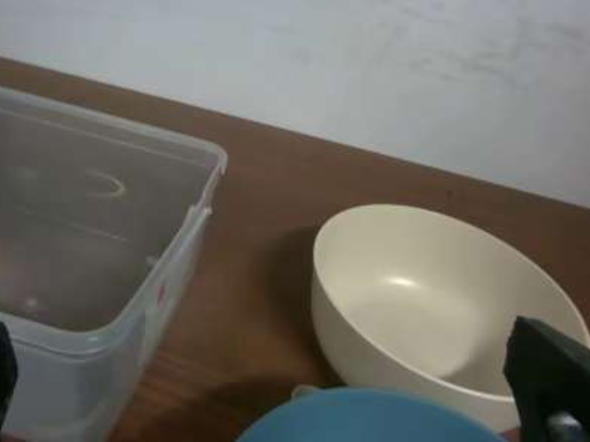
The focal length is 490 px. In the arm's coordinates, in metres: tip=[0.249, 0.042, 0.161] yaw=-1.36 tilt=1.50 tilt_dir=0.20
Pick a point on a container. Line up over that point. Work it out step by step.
Container: pixel (48, 241)
Going straight down, the gripper lands: below the image
Offset right in the image ≈ -0.126 m
Offset up in the image ≈ 0.229 m
Image right, in the arm's axes = (cos(yaw), sin(yaw)) = (cos(-1.36), sin(-1.36)) = (0.209, -0.978)
Image up, in the arm's axes = (-sin(yaw), cos(yaw)) = (0.978, 0.209)
Move = offset right × image right + offset up × image up = -0.126 × (0.209, -0.978) + 0.229 × (0.978, 0.209) = (0.198, 0.171) m
Goal = tip + move = (0.249, 0.042) + (0.198, 0.171) = (0.447, 0.213) m
Distance to move = √(0.198² + 0.171²) = 0.262 m
Lined up before the move (within 0.02 m)? 0.262 ≥ 0.02, so no
